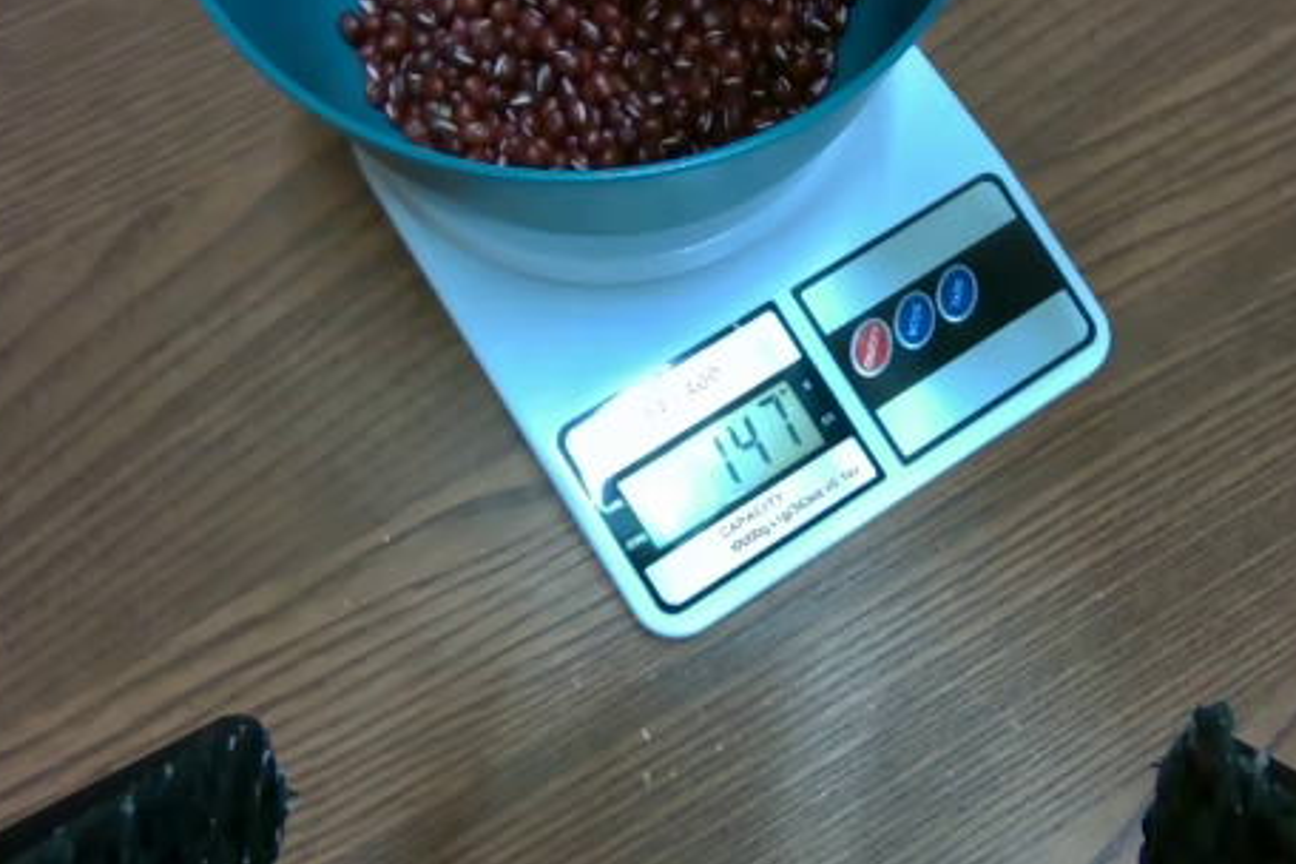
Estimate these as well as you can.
The estimated distance from the white scale at (822, 339) to the display at (760, 439) is 3 cm.
The physical width of the display at (760, 439) comes out to 2 cm.
The actual length of the display at (760, 439) is close to 5 cm.
